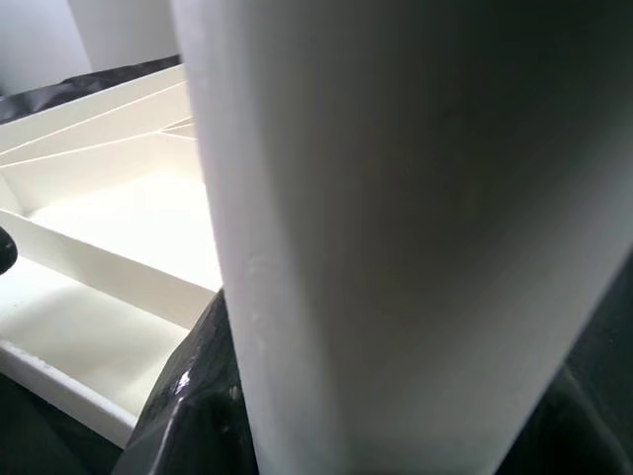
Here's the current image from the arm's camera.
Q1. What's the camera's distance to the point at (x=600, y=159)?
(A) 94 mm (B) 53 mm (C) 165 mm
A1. (B) 53 mm

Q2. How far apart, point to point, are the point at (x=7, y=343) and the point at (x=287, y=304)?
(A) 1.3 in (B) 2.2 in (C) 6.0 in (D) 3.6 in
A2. (C) 6.0 in

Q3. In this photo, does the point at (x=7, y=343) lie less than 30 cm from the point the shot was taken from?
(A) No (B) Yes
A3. (B) Yes

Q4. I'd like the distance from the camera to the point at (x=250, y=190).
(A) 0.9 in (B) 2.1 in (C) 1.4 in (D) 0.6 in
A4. (B) 2.1 in

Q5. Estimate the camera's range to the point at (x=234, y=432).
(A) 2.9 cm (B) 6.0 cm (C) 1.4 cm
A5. (B) 6.0 cm

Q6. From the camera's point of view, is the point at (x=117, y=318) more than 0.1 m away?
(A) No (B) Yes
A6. (B) Yes

